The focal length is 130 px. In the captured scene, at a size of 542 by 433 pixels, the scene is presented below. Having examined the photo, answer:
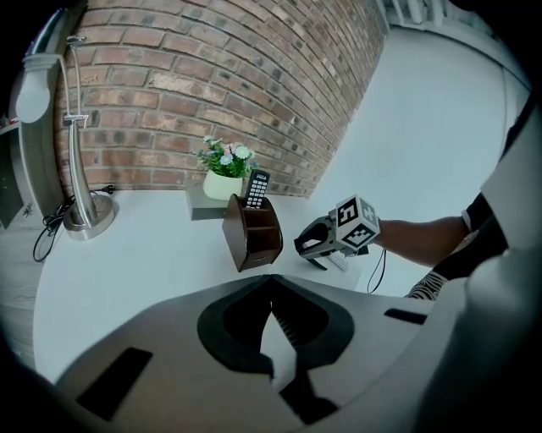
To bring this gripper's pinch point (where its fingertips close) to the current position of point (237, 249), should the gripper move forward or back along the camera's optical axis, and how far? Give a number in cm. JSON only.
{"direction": "forward", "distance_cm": 16.6}

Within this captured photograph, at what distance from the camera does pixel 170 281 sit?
19.1 cm

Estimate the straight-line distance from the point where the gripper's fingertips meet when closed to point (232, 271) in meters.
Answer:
0.200

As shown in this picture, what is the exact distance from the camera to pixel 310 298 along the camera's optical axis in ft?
0.199

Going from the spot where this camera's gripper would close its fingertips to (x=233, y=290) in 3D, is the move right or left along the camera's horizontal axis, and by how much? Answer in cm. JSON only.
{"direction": "left", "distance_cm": 3.1}

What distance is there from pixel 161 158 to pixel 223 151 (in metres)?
0.222

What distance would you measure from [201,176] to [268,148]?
0.310 meters

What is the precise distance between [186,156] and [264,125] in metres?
0.319

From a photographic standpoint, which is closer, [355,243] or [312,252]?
[355,243]

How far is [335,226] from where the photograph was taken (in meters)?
0.268

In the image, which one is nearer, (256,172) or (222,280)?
(222,280)

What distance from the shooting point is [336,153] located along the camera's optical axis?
0.855 m

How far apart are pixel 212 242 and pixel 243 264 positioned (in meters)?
0.111

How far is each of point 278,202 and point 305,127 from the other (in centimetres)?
42.3

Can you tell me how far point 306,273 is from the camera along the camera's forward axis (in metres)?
0.351

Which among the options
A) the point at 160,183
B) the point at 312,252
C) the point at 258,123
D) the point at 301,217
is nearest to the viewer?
the point at 312,252

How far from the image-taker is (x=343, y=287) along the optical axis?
35.3cm

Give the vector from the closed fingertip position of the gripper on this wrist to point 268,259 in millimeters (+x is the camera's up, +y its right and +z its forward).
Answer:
(-60, -11, 199)

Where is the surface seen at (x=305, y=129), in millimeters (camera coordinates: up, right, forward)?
(435, 185, 577)

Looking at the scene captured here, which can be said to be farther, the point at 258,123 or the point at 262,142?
the point at 262,142

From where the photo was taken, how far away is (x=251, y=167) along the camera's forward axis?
397 mm

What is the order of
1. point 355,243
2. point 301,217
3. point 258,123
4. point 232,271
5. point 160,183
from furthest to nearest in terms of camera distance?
point 301,217
point 258,123
point 160,183
point 232,271
point 355,243

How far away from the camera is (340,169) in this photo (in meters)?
0.849

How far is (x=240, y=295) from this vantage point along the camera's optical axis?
6.8 centimetres

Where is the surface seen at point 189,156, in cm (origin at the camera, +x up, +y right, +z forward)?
(19.8, -27.2, 37.2)

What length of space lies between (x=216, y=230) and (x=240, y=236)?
0.123 meters

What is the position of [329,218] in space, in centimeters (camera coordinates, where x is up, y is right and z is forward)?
(-1.2, 15.1, 30.7)
